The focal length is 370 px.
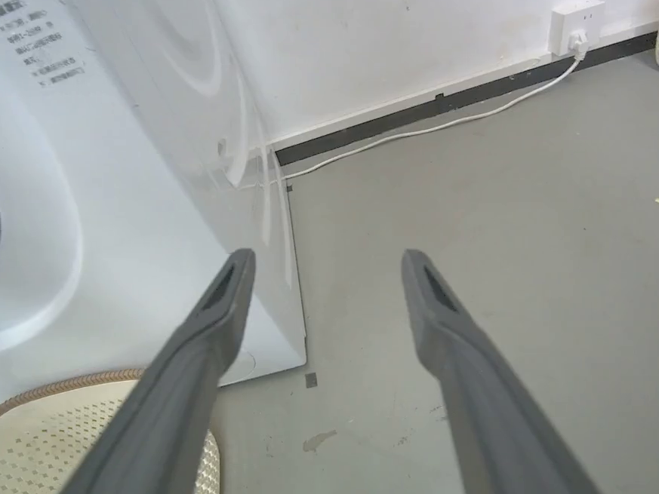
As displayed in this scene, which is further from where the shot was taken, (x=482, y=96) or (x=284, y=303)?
(x=482, y=96)

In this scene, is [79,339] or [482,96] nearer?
[79,339]

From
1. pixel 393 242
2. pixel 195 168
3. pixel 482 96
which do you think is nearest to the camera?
pixel 195 168

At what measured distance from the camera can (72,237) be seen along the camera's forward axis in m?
0.312

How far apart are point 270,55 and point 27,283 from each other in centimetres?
58.9

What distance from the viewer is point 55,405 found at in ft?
1.476

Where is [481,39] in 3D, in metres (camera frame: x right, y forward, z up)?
(0.315, 0.759, 0.433)

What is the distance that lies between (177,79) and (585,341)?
0.558m

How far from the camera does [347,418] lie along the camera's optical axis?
1.589ft

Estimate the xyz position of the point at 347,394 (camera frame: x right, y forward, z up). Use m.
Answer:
(0.024, 0.504, -0.199)

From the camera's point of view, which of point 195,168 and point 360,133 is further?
point 360,133

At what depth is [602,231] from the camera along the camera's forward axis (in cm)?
57.0

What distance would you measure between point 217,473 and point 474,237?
1.673 feet

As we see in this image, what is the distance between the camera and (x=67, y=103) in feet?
0.719

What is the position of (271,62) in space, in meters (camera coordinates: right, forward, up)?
(-0.118, 0.729, 0.373)

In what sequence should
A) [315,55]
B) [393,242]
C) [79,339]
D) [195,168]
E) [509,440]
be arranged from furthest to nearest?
[315,55], [393,242], [79,339], [195,168], [509,440]

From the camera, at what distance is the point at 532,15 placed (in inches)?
29.25

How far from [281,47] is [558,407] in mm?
740

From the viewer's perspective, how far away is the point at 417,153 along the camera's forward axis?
802 mm

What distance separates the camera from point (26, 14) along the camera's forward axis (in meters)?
0.184

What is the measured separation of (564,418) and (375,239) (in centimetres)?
37.5

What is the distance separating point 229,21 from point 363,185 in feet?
1.327

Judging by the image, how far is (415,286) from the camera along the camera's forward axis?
0.320 ft
